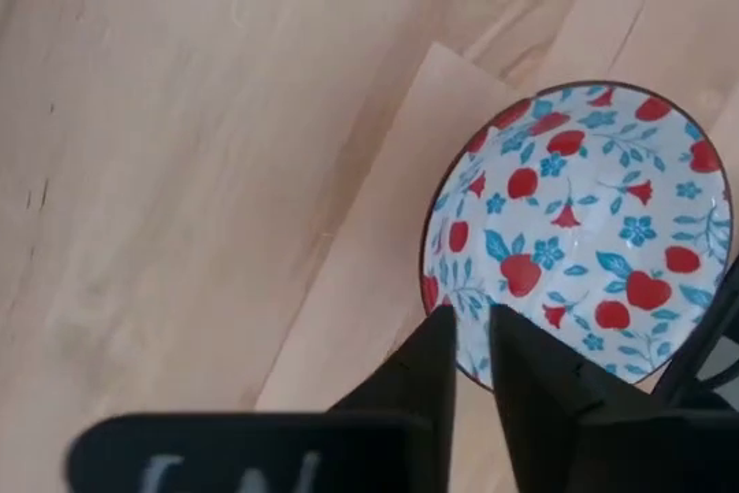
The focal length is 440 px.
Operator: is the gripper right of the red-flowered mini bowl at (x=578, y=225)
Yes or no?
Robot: no
